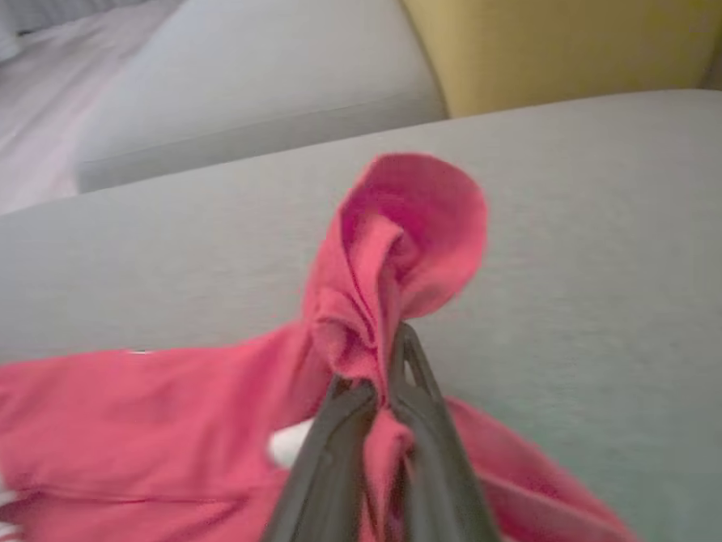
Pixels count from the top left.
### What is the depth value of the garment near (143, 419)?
8.0 inches.

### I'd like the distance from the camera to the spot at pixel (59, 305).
11.7 inches.

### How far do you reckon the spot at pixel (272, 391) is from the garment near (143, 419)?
2.8 inches.

